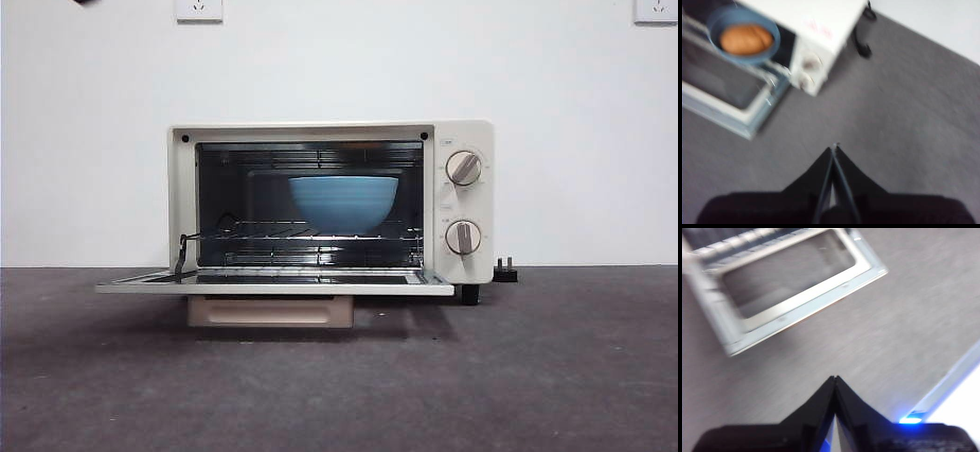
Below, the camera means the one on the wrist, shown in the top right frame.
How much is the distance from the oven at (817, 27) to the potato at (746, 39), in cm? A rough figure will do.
13 cm
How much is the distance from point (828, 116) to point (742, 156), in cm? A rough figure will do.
21 cm
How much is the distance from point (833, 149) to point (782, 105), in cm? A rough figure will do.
39 cm
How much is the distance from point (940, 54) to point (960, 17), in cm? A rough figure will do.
13 cm
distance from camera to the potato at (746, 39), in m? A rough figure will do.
0.37 m
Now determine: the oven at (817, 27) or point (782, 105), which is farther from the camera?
Point (782, 105)
